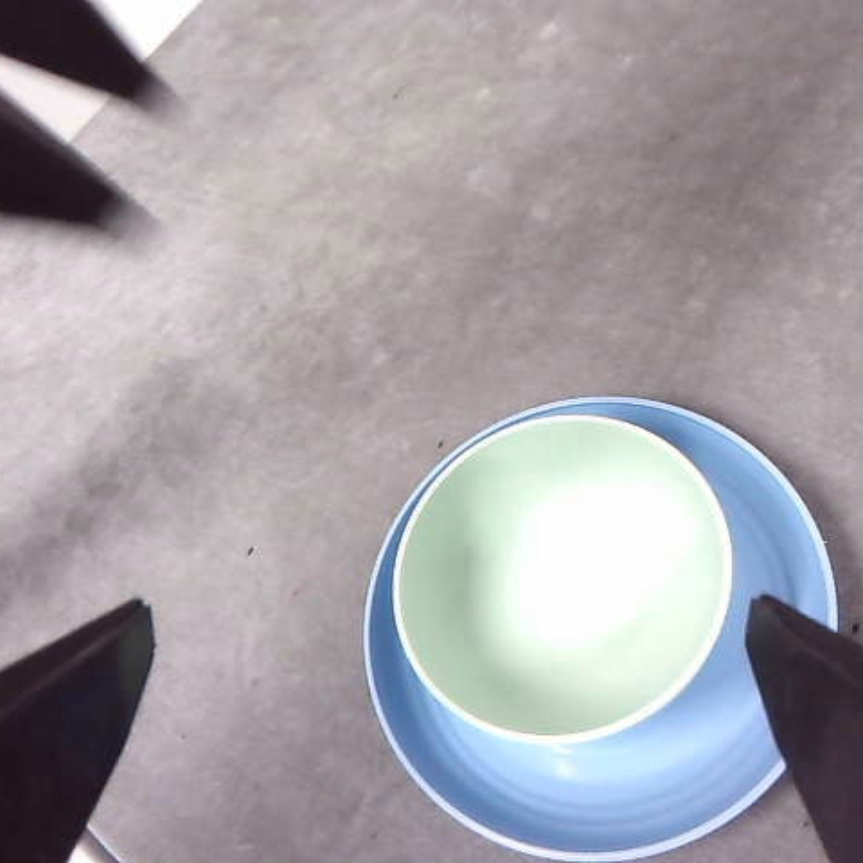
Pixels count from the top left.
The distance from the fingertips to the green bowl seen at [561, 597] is 10.0in.
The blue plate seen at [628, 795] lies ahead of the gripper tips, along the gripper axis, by 5.5in.
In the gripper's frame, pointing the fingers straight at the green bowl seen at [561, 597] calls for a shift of 2.0in to the right and 5.2in down.
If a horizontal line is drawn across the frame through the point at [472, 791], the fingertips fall above it.
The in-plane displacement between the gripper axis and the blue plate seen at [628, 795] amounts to 2.7in to the right and 6.9in down.
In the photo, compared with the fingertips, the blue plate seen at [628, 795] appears lower.
